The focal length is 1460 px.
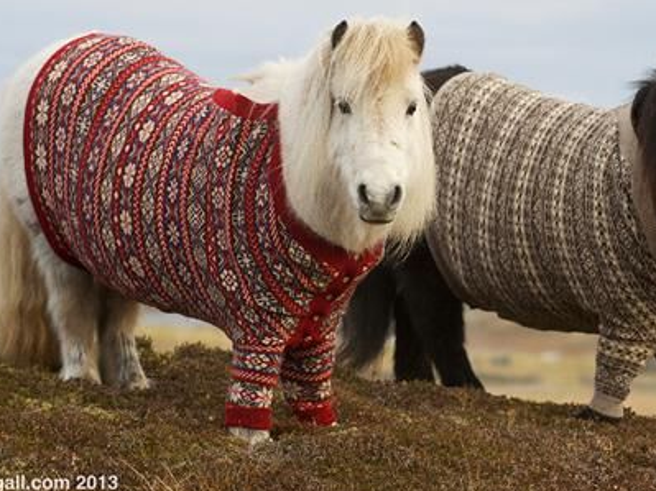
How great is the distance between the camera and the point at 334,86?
6.33 meters

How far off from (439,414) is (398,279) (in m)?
1.84

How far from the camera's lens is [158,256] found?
7315 millimetres

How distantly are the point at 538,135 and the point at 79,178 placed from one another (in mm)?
2802

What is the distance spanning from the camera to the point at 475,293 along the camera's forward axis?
30.2ft

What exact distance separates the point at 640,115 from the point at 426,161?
1990 millimetres

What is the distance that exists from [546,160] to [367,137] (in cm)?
275

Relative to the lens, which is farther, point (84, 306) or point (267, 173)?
point (84, 306)

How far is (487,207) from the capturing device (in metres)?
8.92

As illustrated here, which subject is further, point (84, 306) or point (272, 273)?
point (84, 306)

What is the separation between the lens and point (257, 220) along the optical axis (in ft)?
22.3

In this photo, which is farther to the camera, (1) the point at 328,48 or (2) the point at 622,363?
(2) the point at 622,363

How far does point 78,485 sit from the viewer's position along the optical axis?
643cm

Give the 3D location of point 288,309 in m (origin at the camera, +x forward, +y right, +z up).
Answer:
(6.86, -0.18, -0.30)

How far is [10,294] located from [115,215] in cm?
152

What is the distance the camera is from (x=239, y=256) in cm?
686

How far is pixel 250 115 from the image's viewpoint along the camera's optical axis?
6987 mm

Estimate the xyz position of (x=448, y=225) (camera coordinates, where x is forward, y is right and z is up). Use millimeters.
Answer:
(9231, 760, 125)

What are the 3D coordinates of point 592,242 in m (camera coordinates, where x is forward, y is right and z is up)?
(8.14, 1.48, 0.02)

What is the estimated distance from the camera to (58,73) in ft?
27.1

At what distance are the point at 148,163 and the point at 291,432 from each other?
5.02 feet
